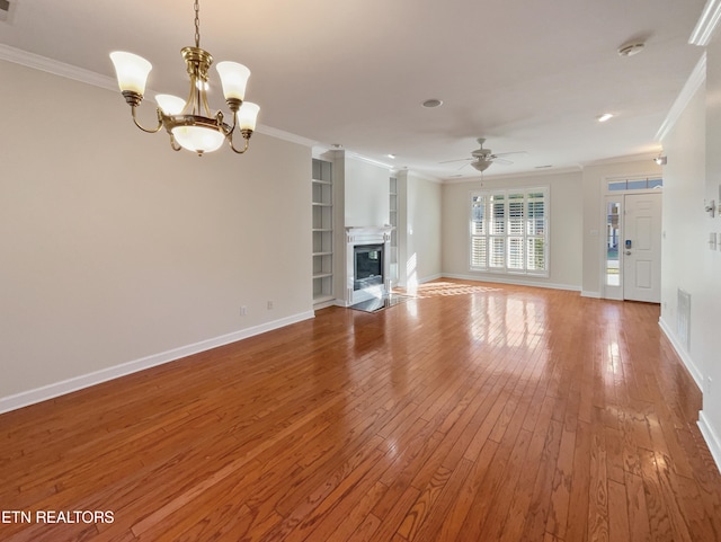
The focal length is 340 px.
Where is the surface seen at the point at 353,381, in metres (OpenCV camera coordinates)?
(-0.07, 1.02, 3.14)

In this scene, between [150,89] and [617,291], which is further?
[617,291]

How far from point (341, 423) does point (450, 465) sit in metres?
0.80

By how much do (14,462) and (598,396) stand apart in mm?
4157

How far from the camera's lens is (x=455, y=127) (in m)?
4.50

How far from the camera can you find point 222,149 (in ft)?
13.2

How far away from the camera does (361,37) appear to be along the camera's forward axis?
2.44 metres

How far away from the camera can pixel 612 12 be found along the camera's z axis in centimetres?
217

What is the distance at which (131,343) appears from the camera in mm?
3354

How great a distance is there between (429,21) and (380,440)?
278 centimetres

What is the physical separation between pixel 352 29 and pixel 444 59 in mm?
822

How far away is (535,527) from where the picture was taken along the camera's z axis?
1.58 metres

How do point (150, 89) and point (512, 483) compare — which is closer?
point (512, 483)

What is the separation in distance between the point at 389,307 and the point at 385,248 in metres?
1.52

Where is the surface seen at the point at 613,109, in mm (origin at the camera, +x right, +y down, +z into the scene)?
(2896, -1845, 3904)

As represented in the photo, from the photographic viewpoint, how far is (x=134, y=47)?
2.56 meters

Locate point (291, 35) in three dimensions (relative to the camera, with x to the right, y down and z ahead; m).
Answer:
(-0.49, -1.67, 2.41)

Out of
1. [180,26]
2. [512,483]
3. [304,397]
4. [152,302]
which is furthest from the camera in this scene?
[152,302]

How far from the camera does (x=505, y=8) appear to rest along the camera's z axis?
6.95ft

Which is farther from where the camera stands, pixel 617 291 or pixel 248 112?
pixel 617 291

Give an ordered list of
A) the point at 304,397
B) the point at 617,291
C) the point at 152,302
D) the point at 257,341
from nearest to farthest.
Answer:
the point at 304,397
the point at 152,302
the point at 257,341
the point at 617,291

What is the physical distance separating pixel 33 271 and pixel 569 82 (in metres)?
4.93

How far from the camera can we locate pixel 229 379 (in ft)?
10.6
